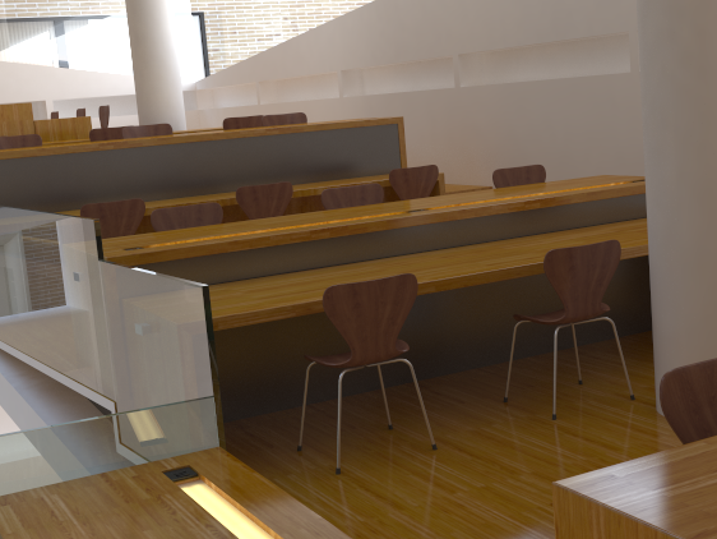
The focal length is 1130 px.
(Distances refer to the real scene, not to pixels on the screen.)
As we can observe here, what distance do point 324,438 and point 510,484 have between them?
3.25 ft

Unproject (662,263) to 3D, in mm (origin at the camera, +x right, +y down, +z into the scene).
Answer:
(1181, -22, 4334)

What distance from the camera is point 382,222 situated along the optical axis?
207 inches

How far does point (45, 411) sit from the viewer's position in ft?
19.2

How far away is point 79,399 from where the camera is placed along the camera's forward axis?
5.99 meters

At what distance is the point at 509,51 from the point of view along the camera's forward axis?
8.77 metres

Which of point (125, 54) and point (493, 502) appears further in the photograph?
point (125, 54)

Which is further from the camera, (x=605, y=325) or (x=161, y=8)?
(x=161, y=8)

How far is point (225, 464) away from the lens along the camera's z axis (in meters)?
3.63

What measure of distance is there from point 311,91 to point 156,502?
9254 mm

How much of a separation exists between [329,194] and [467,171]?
3.00 meters

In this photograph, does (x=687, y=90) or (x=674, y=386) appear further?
(x=687, y=90)

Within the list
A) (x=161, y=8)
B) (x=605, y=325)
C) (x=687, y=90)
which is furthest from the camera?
(x=161, y=8)

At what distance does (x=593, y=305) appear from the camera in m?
4.64

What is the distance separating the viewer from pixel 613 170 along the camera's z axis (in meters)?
7.49

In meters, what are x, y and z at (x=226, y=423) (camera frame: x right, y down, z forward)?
(-0.57, 0.67, 4.96)

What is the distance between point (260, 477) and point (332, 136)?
5.01 meters

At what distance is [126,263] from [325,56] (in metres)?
6.86

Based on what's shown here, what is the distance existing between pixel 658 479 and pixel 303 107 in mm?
10175

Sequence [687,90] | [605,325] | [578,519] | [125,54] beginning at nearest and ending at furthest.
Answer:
[578,519], [687,90], [605,325], [125,54]

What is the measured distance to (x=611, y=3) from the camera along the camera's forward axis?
726 centimetres

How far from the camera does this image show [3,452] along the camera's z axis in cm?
359

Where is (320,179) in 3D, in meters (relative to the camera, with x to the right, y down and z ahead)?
(-0.27, -0.65, 8.21)
